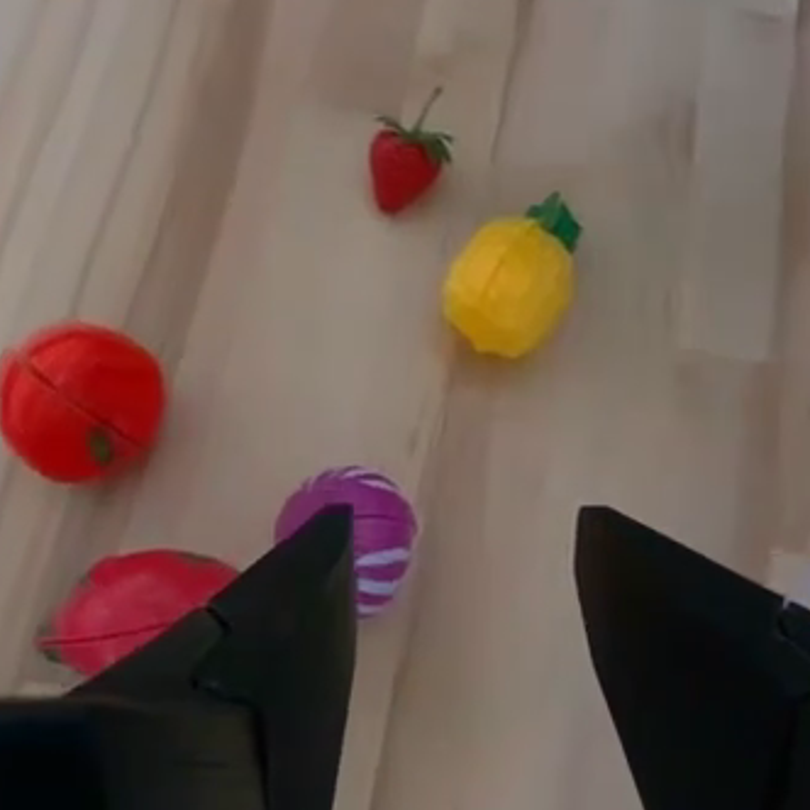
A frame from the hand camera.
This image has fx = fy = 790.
Suppose the image is cut in two down the middle and only the left piece is saved. Is the little round toy at column 81, row 384 in the saved piece?
a) yes
b) no
a
Sweeping a sheet leftward across the whole view, which ends up covered first: the little round toy at column 81, row 384 or the yellow toy at column 508, row 276?
a) the little round toy
b) the yellow toy
b
